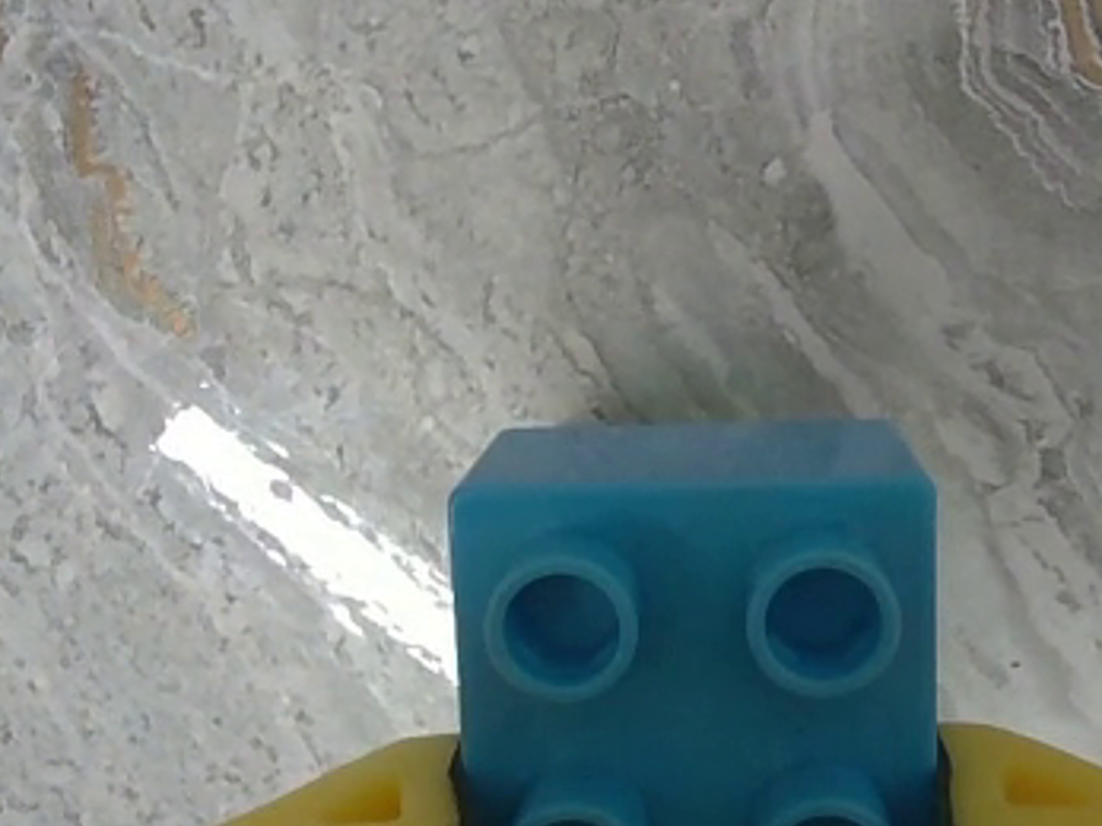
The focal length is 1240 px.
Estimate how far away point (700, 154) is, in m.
0.141
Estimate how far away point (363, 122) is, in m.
0.144
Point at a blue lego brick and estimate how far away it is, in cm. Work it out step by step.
Location: (706, 821)
Edges: (459, 765), (939, 755)
Span in the image = √((939 - 459)² + (765 - 755)²) = 480 px
Actual span ≈ 3.2 cm
Distance from the camera = focal length × actual span / span in the image = 1240 × 3.2 / 480 = 8.3 cm
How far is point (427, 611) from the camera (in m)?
0.151
